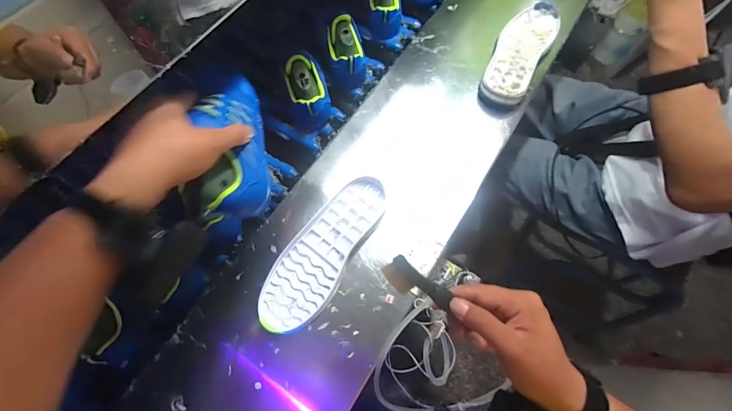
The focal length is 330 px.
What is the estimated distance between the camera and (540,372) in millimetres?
274

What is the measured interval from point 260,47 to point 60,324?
0.664m

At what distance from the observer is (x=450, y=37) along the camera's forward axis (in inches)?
25.62

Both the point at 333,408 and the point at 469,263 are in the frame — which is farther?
the point at 469,263

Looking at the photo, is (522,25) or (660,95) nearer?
(660,95)

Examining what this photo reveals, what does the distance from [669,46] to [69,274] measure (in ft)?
1.956

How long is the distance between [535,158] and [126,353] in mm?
755

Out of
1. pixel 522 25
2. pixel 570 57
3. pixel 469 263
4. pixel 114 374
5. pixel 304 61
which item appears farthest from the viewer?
pixel 469 263

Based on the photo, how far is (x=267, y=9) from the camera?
0.705 meters

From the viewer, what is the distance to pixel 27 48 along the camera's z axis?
1.437ft

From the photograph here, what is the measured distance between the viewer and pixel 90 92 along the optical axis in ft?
1.815

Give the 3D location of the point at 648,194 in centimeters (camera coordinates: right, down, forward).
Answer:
(45.6, -1.8, 53.9)

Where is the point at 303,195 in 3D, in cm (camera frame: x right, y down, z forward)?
(-9.6, -1.6, 51.4)

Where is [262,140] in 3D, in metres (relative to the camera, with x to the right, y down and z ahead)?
(-0.120, -0.076, 0.390)

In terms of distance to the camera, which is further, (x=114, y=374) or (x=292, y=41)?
(x=292, y=41)

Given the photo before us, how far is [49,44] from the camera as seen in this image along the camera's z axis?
1.430ft

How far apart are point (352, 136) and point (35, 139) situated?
380mm

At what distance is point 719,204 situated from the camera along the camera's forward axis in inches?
14.52

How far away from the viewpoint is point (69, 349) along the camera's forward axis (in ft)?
0.729

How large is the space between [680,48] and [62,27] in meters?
0.746

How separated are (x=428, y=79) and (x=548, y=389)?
0.494 m

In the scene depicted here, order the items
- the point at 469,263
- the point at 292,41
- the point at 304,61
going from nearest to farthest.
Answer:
the point at 304,61, the point at 292,41, the point at 469,263

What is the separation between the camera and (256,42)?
28.28 inches
